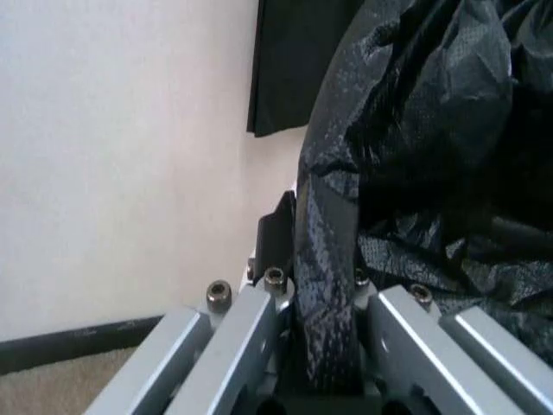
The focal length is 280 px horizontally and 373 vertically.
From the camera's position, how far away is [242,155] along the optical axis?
1.299 ft

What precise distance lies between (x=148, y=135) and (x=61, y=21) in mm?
115

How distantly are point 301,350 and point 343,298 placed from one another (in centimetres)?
1.8

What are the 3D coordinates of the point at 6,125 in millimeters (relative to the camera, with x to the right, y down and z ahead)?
(-294, -67, 299)

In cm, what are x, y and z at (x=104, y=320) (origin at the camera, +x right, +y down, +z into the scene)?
(-29.6, 14.5, 47.5)

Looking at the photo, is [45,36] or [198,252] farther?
[198,252]

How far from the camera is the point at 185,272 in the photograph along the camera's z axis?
47.3 cm

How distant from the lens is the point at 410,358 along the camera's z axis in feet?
0.223

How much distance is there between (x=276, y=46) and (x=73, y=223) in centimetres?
32.3

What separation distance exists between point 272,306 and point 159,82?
302 mm

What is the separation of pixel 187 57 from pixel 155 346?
0.982ft

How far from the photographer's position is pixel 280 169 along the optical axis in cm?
42.4

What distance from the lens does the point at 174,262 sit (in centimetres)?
45.5

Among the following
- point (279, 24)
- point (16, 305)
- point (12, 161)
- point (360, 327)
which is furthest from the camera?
point (16, 305)

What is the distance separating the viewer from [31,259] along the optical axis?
15.10 inches

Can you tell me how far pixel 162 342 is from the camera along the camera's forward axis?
70 millimetres

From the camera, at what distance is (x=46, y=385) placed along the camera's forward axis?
452mm

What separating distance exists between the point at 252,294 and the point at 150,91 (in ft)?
0.994

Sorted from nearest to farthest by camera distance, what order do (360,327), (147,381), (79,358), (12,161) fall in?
(147,381), (360,327), (12,161), (79,358)

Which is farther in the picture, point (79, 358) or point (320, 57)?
point (79, 358)

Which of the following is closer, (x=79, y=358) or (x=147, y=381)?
(x=147, y=381)

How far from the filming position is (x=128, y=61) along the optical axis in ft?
0.990

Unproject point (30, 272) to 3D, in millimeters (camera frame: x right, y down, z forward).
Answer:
(-352, 69, 393)
